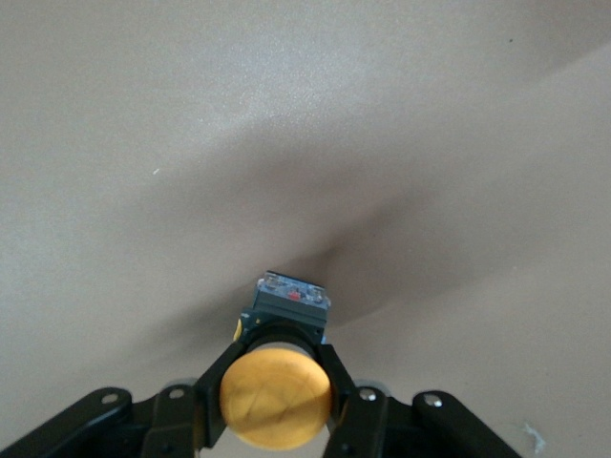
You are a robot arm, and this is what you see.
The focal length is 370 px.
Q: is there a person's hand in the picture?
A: no, no hand in view
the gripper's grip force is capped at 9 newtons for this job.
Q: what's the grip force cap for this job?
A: the grip force is capped at 9 newtons.
Q: Depth to the spot at column 278, row 395, please. Measure in centimetres. Digits only.
A: 12.1
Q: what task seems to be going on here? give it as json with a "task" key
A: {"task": "reaching toward or handling a small dark boxy device on a plain surface"}
Q: How far away does point column 584, row 310 sit from the point where this was shot, in centimetres? Digits only.
A: 20.1
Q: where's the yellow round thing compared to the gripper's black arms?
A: the yellow round thing is between the two black arms of the gripper.
Q: The spot at column 278, row 395 and point column 405, row 126: distance, in centimetres? Digits only.
A: 13.1
